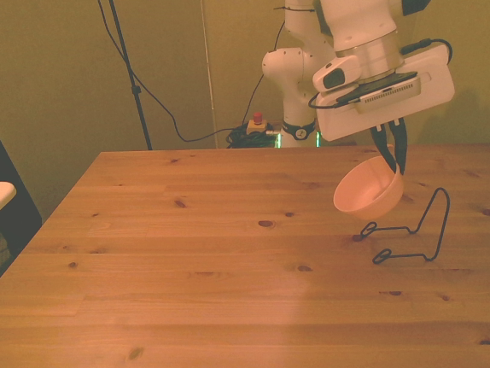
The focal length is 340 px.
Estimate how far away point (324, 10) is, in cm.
46.6
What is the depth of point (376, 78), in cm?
47.9
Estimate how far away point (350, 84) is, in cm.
48.3
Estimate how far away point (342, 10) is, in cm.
44.2
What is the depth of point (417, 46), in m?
0.478
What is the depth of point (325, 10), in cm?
46.3
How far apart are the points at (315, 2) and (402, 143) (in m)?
0.255
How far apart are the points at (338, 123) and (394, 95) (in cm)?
8.8
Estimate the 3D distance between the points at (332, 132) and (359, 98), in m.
0.064
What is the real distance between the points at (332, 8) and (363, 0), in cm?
4.0
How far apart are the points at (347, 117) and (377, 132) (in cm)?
5.6
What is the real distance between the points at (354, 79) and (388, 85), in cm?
5.9
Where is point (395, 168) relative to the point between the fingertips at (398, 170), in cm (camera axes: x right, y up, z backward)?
-0.9, 0.3, 1.2
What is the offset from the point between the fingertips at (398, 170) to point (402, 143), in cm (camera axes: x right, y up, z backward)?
-0.6, 4.1, 3.0
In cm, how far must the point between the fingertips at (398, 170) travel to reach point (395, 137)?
6.3
